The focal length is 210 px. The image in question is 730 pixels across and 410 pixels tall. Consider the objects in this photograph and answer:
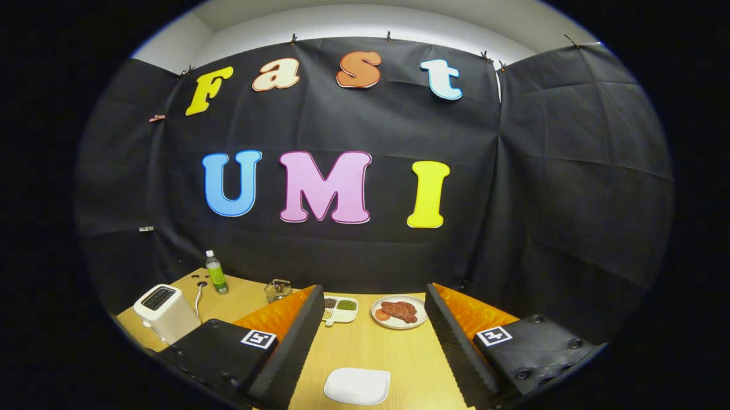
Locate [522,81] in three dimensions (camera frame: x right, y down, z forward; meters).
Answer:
(0.799, -0.740, 0.637)

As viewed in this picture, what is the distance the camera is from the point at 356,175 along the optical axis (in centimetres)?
79.7

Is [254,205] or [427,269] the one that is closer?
[254,205]

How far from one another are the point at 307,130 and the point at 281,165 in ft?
0.62

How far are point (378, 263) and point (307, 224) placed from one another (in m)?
0.35

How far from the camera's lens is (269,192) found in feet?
2.58

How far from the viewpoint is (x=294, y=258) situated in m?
0.82

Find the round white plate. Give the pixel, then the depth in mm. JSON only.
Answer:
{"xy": [399, 312], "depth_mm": 600}

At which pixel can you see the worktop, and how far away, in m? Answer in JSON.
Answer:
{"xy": [371, 354], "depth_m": 0.423}

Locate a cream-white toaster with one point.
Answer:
(166, 313)

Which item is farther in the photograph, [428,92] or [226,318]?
[428,92]

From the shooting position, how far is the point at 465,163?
0.83 metres

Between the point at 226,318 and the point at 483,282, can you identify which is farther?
the point at 483,282

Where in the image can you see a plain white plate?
(357, 386)

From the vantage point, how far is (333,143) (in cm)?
77.9

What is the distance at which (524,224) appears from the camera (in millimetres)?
710

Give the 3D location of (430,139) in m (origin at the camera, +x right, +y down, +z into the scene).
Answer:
(0.272, -0.320, 0.805)

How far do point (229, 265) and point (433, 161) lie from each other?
1.08m

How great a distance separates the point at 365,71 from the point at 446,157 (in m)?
0.58

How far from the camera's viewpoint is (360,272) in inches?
33.31

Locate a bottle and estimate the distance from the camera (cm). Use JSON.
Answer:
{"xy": [217, 273], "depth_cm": 61.6}

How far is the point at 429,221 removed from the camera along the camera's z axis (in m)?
0.85

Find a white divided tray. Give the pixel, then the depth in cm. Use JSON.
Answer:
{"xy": [340, 310], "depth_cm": 62.9}
